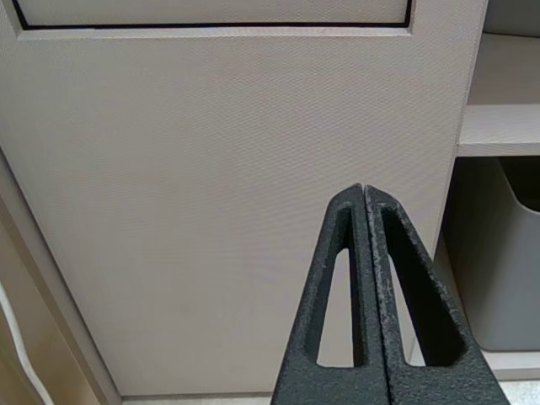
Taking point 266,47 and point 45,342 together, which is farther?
point 45,342

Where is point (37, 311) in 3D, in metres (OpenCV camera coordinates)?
(-0.239, 0.113, 0.586)

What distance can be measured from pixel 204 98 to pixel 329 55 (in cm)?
10.9

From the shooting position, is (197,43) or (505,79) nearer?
(197,43)

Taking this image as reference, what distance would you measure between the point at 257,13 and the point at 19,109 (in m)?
0.211

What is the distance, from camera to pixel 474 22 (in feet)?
1.360

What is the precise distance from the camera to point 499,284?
69.0cm

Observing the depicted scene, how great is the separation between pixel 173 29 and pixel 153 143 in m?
0.105

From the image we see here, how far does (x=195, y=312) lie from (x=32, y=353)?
0.593 feet

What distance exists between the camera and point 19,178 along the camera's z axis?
525 mm

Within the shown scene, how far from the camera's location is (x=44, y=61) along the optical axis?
0.444 meters

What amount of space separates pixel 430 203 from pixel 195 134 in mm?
237

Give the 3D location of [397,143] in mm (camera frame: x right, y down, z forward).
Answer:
(114, -53, 491)

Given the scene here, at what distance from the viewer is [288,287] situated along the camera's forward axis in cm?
62.7

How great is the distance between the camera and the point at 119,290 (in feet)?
2.084

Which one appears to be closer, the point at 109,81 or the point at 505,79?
the point at 109,81

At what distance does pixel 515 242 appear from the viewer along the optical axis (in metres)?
0.627

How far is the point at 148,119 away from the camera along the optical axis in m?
0.479

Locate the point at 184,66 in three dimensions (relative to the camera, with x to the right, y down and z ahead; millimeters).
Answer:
(-66, -106, 445)

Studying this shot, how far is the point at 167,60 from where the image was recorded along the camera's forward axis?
1.448 ft

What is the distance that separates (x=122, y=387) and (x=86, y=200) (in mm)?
360
